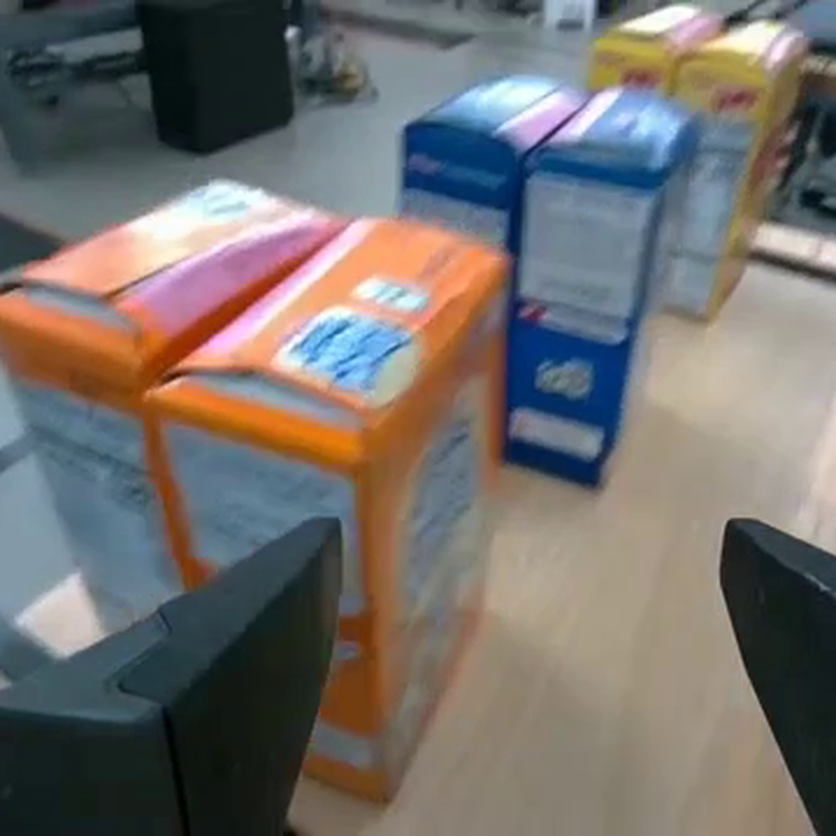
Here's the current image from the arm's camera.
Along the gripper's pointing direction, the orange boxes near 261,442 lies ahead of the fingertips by 21 millimetres.
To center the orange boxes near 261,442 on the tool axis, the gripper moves 46 millimetres to the left and 9 millimetres up.
